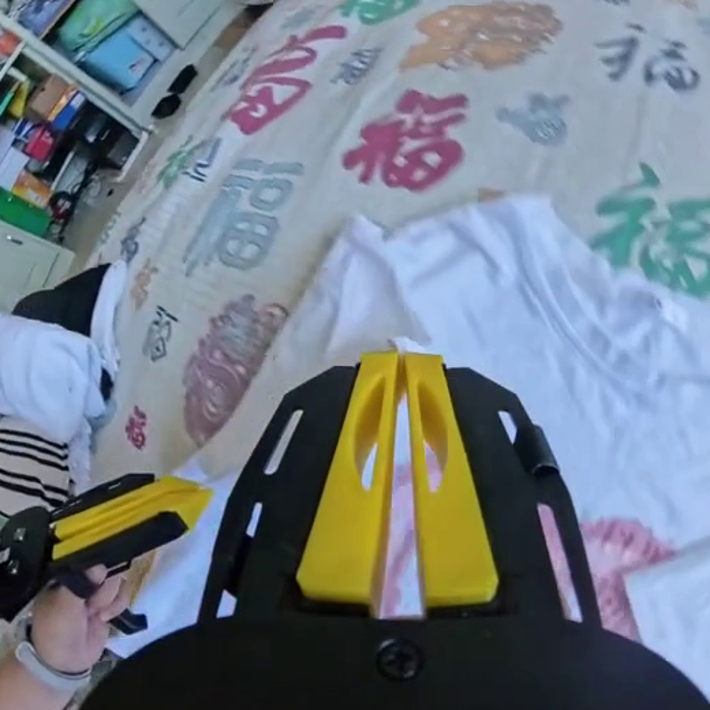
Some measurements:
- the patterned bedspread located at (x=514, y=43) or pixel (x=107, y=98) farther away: pixel (x=107, y=98)
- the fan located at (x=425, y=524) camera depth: can't see any fan
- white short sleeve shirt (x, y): (x=636, y=355)
